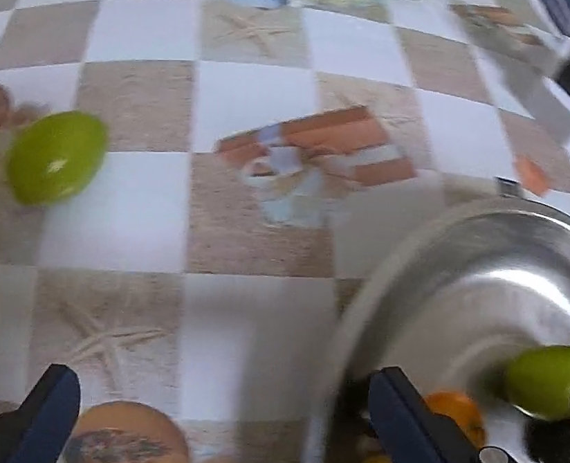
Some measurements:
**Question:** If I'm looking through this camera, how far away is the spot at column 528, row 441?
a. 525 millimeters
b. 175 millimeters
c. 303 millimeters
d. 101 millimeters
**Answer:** b

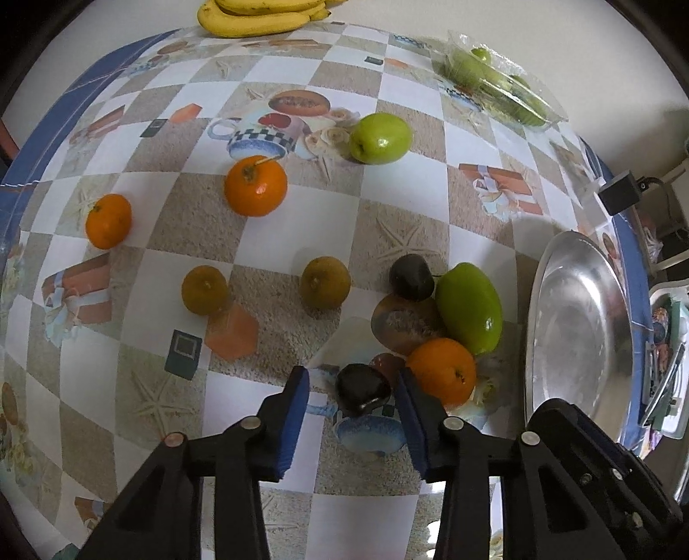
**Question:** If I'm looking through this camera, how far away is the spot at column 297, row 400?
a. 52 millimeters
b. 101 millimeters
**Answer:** b

